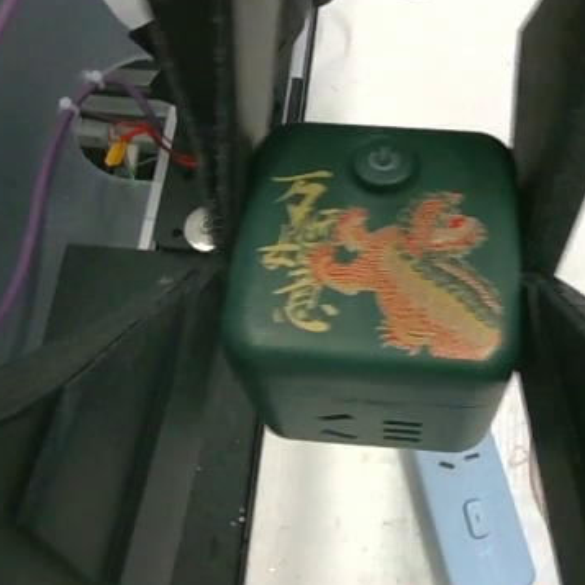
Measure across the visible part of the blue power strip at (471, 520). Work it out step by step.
Real size ~ 4.3 cm
Edge pixels: (434, 532), (514, 508)
Size in pixels = sqrt((514 - 434)**2 + (532 - 508)**2) = 84 px
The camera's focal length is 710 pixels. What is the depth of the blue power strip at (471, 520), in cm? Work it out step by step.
Depth = focal length * real size / size in pixels = 710 * 4.3 / 84 = 36.3 cm
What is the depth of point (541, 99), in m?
0.14
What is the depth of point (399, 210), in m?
0.14
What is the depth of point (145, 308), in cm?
11.8
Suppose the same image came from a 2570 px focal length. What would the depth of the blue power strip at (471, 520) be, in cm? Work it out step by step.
Depth = focal length * real size / size in pixels = 2570 * 4.3 / 84 = 131.6 cm
